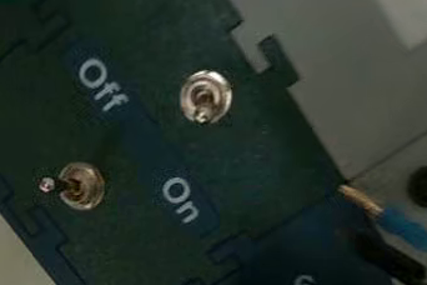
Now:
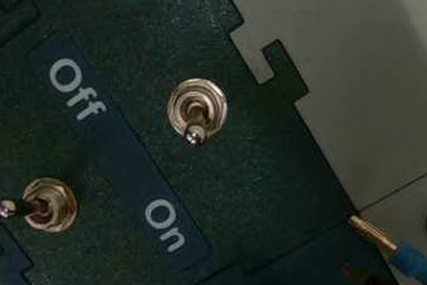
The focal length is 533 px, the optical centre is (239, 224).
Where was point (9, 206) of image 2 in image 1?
[49, 182]
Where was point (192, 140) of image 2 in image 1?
[201, 124]
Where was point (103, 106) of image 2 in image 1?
[125, 98]
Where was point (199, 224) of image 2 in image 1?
[209, 197]
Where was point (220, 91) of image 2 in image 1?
[223, 81]
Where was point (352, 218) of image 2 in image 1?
[342, 186]
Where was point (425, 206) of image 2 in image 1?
[406, 174]
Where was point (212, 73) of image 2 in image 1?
[217, 65]
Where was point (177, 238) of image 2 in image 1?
[191, 210]
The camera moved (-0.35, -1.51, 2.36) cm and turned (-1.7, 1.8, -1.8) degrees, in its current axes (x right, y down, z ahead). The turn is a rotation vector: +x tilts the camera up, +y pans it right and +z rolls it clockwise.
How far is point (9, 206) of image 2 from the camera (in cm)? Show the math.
Same point in image 1: (49, 182)
Lens distortion: small
With the camera's turn undone = (49, 182) rotated by (1.7, -1.8, 1.8) degrees = (31, 159)
Shift in y = 159 − 206 = -47 px
Pixels from centre = 159 − 224 = -65 px
Depth = (focal length × move down − pixels from centre × move ahead) / shift = (533 × (-1.51) − (-65) × 2.36) / (-47) = (-804.83 − (-153.4)) / (-47) = -651.43 / (-47) = 13.9 cm
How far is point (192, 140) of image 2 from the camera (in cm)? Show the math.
Same point in image 1: (201, 124)
Lens distortion: small
With the camera's turn undone = (201, 124) rotated by (1.7, -1.8, 1.8) degrees = (187, 106)
Shift in y = 106 − 140 = -34 px
Pixels from centre = 106 − 224 = -118 px
Depth = (focal length × move down − pixels from centre × move ahead) / shift = (533 × (-1.51) − (-118) × 2.36) / (-34) = (-804.83 − (-278.48)) / (-34) = -526.35 / (-34) = 15.5 cm
